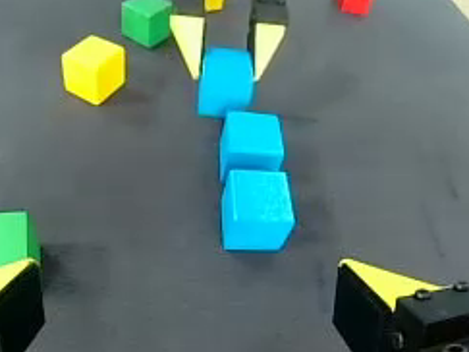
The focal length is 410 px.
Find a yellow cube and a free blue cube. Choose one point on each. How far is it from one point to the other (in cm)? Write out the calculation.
Yellow cube: pixel (95, 64), depth: about 24.8 cm
Free blue cube: pixel (226, 78), depth: about 23.8 cm
Difference across the image: about 8.2 cm
Depth difference = 24.8 - 23.8 = 1.0 cm
Straight-line distance = sqrt(difference across the image^2 + depth difference^2) = sqrt(8.2^2 + 1.0^2) = 8.3 cm
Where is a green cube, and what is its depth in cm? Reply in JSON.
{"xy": [145, 12], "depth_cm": 30.2}
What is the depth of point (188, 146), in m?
0.25
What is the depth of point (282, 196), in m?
0.19
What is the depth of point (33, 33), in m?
0.32
